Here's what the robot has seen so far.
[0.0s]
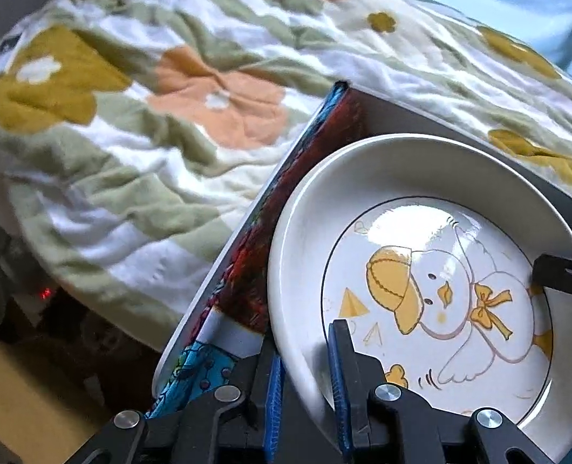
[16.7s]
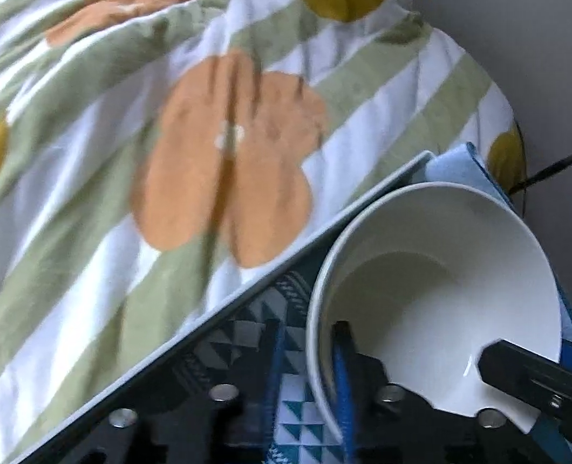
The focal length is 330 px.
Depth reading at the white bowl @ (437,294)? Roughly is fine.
0.14m.
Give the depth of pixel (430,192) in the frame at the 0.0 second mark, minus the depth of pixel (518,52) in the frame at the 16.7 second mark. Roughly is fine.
-0.34m.
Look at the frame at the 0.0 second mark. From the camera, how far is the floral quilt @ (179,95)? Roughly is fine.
0.50m.
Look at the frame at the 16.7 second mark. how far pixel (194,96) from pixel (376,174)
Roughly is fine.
0.24m.
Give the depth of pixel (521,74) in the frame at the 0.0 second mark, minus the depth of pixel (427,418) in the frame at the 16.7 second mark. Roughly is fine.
0.55m.
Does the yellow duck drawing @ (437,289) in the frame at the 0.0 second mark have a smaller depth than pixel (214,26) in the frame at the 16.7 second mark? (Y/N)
Y.
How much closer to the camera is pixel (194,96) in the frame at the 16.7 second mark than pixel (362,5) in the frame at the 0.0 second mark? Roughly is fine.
0.25m.
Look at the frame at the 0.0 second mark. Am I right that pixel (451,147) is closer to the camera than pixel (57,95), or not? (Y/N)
Y.
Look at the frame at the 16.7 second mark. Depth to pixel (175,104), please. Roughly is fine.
0.38m.
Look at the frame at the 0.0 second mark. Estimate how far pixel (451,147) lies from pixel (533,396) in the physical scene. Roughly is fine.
0.13m.
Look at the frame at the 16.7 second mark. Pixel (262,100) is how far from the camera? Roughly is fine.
0.40m.
